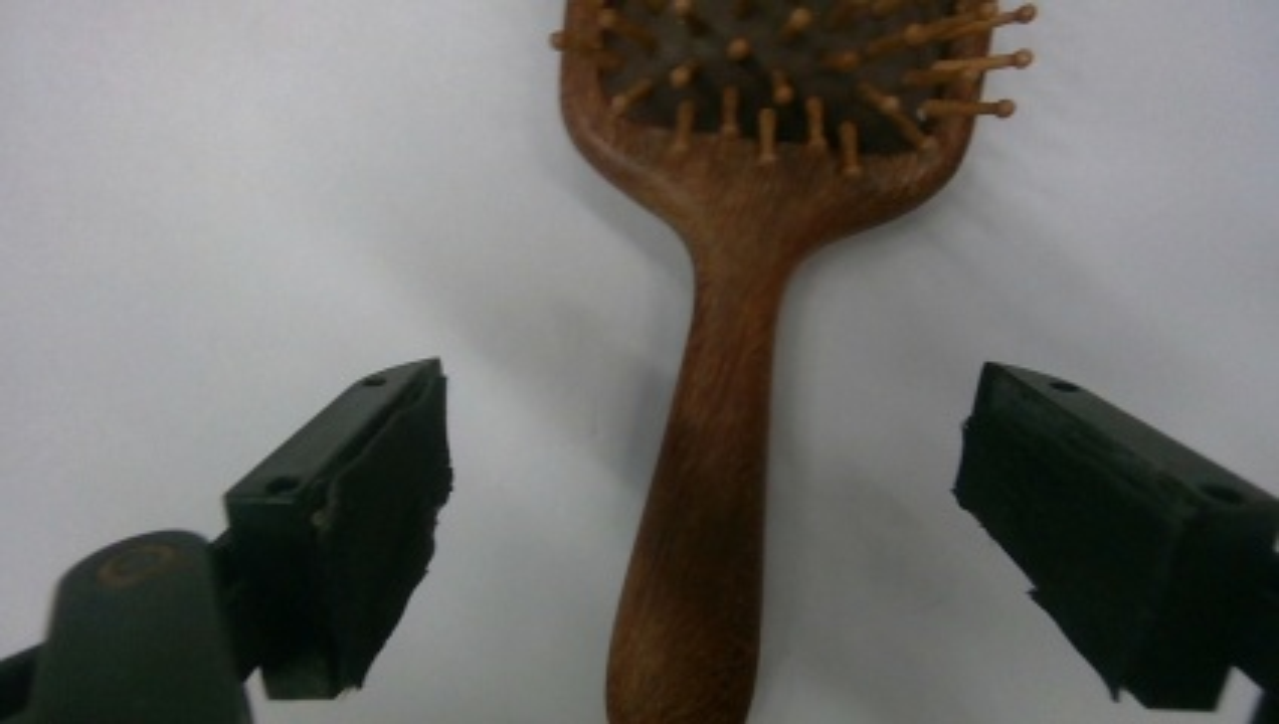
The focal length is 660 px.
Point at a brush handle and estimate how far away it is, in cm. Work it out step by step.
Pixel: (686, 628)
Edges: (650, 494), (765, 505)
Size in the image = √((765 − 650)² + (505 − 494)²) = 116 px
True size ≈ 2.2 cm
Depth = focal length × true size / size in the image = 660 × 2.2 / 116 = 12.5 cm
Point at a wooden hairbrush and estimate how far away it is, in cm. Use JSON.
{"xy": [773, 113], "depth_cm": 11.8}
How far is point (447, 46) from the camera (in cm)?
14.1
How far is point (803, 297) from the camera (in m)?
0.141
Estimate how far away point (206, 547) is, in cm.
6.3
